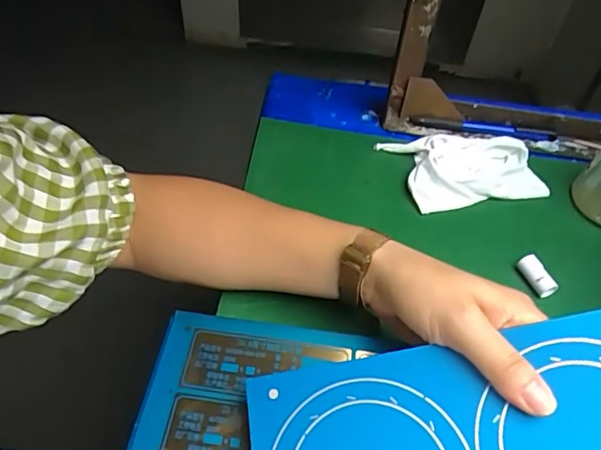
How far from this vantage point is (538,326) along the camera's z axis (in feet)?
0.874

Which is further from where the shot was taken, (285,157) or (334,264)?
(285,157)

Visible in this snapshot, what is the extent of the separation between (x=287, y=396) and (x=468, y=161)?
266mm

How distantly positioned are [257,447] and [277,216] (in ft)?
0.469

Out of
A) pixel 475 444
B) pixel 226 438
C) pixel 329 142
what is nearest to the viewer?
pixel 475 444

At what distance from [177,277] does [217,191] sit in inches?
2.66

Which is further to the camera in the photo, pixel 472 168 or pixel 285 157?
pixel 285 157

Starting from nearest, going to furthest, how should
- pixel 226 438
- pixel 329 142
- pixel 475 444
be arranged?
pixel 475 444 → pixel 226 438 → pixel 329 142

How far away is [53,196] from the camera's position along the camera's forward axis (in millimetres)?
301

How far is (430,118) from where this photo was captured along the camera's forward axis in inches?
19.38

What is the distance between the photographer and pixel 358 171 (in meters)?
0.512

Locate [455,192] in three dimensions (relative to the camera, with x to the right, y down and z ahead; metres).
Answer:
(0.130, -0.028, 0.433)

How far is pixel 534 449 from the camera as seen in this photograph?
246 mm

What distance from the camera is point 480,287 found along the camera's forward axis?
27.2 centimetres

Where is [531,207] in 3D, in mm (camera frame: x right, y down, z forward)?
(199, -15, 445)

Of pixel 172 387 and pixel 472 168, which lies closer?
pixel 172 387

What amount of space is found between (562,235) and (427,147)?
0.136 metres

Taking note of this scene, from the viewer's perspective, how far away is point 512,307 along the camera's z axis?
268mm

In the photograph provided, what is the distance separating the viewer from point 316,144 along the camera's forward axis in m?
0.494

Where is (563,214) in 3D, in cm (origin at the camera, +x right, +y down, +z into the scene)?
(22.7, -0.9, 44.4)

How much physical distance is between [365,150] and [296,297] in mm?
186

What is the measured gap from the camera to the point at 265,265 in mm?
339

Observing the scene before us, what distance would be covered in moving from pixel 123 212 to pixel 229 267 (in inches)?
3.16
